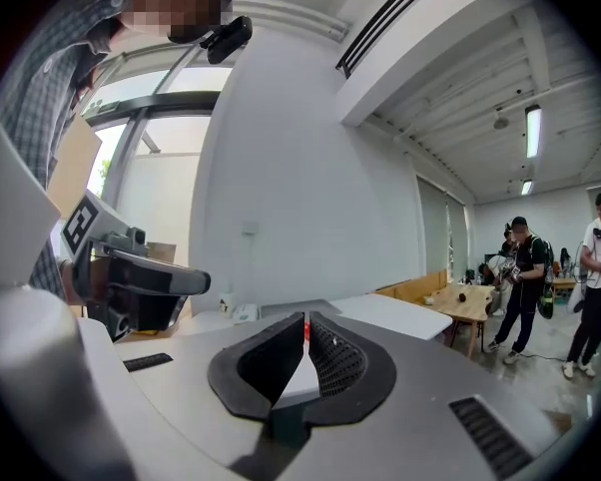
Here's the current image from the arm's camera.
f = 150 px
I want to know how far pixel <359, 152> is from the camera. Answer: Approx. 134.3 cm
For this image, is the camera closer to pixel <395, 319> or not, when compared with pixel <271, 107>? Answer yes or no. Answer: Yes
Compare the depth of pixel <435, 228> and pixel <301, 234>; which is closer to the camera? Answer: Pixel <301, 234>
Okay, pixel <314, 247> versus pixel <391, 229>: which one's closer to the camera? Answer: Pixel <314, 247>
